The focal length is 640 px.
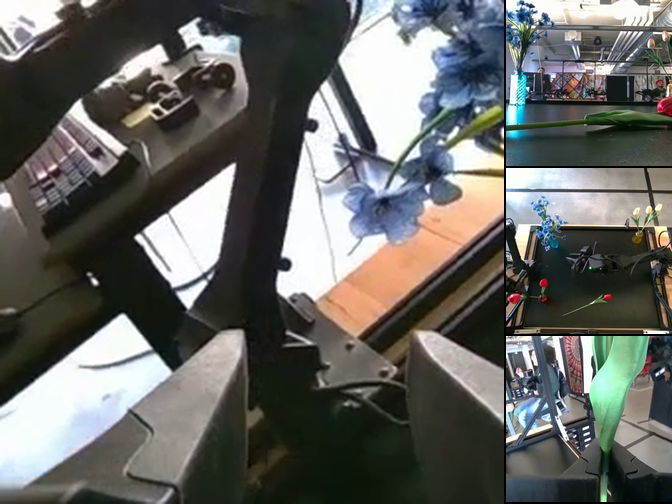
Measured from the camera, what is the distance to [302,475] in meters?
0.537

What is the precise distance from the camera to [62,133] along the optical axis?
108.2cm

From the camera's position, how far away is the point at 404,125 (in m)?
2.696

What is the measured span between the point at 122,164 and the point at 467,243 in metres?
0.460

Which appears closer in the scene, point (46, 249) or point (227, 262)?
point (227, 262)

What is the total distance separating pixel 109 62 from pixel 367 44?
351.1 centimetres

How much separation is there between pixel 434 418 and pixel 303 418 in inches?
17.53

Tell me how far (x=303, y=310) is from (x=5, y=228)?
74.2cm

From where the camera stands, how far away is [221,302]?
1.602 ft

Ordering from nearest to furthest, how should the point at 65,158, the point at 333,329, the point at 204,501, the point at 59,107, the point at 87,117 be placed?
the point at 204,501, the point at 59,107, the point at 333,329, the point at 65,158, the point at 87,117

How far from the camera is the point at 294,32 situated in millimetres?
435

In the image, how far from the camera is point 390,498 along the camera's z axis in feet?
1.572

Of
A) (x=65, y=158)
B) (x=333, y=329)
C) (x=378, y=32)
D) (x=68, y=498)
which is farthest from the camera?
(x=378, y=32)

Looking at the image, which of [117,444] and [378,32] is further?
[378,32]

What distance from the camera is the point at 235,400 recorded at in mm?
82

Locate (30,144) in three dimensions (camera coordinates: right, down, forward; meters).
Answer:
(-0.130, -0.063, 0.381)

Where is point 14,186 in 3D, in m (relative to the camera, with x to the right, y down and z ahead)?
(-0.375, -0.105, 1.031)

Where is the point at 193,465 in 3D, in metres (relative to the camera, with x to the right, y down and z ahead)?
(-0.006, 0.021, 0.062)

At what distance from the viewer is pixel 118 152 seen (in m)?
0.871

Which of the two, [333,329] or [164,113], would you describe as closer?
[333,329]

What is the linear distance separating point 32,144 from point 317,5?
209 mm

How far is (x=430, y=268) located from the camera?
636 mm

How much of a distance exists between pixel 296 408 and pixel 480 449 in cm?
45.2
